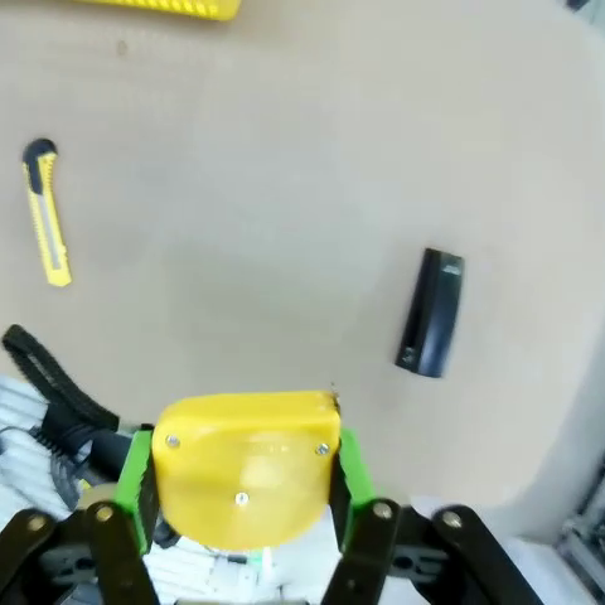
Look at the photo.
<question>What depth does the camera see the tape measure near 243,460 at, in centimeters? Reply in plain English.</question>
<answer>From the lens, the tape measure near 243,460 is about 12.4cm away.</answer>
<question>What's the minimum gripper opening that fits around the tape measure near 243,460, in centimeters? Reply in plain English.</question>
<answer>In reality, the tape measure near 243,460 is 5.1cm wide.</answer>
